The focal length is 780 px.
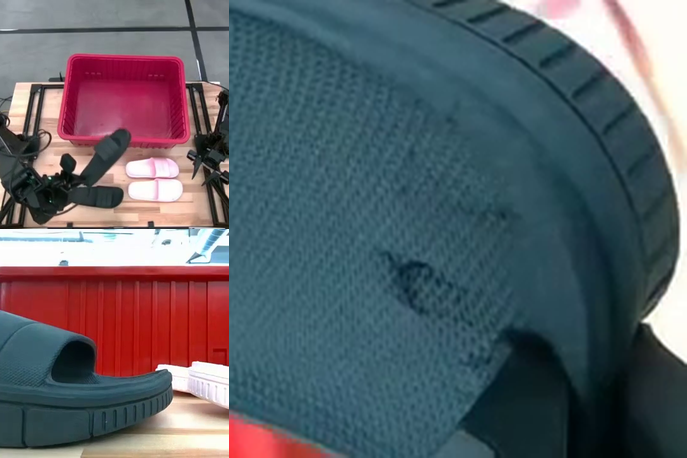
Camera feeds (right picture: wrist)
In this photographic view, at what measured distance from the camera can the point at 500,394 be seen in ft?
0.267

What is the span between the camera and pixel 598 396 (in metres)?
0.088

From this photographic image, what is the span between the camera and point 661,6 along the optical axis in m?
0.467

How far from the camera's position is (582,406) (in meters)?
0.087

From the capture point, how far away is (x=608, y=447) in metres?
0.090
